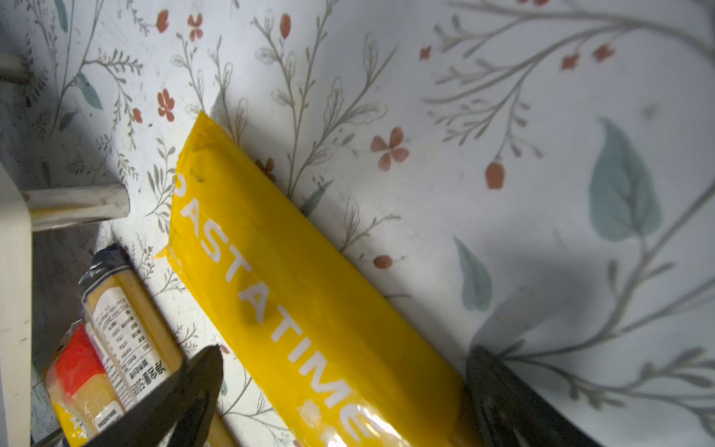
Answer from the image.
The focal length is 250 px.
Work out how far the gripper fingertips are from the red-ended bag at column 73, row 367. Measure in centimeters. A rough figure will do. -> 30 cm.
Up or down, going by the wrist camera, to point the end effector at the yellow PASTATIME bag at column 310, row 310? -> Up.
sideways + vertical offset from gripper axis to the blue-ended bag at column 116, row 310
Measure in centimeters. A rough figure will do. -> Left: 16 cm / down: 5 cm.
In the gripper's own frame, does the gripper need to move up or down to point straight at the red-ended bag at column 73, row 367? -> Down.
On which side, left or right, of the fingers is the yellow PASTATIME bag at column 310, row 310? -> Left.
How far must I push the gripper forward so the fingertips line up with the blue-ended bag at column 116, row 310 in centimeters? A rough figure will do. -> 8 cm.
